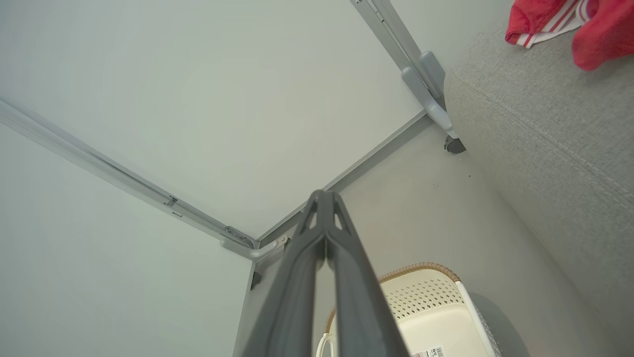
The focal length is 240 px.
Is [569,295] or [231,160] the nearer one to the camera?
[569,295]

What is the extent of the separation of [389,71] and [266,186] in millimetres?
608

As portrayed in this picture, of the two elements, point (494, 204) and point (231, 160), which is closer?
point (494, 204)

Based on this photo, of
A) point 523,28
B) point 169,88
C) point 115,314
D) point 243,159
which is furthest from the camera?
point 243,159

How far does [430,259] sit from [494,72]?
17.03 inches

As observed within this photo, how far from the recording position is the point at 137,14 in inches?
24.66

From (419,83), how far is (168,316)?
1035 mm

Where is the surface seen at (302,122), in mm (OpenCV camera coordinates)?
(-47, -189, 828)

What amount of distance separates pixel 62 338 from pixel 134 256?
0.25 metres

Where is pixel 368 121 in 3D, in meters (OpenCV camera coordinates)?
(0.178, -0.194, 0.832)

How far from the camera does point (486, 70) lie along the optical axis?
1.057ft

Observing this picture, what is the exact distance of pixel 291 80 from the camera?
29.40 inches

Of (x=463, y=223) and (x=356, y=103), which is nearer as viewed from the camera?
(x=463, y=223)

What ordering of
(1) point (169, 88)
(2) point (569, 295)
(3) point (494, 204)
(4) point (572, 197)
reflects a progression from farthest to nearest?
(1) point (169, 88) > (3) point (494, 204) > (2) point (569, 295) > (4) point (572, 197)

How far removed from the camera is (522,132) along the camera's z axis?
0.25 meters

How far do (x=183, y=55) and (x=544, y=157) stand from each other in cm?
83.6

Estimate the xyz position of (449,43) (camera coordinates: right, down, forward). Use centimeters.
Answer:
(38.2, -39.1, 69.0)

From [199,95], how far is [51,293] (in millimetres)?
639

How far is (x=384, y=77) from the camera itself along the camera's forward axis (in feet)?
2.45

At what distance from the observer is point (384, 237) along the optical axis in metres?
0.72

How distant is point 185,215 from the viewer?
0.94 metres

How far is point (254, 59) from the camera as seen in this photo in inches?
27.82

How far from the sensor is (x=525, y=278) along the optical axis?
16.85 inches
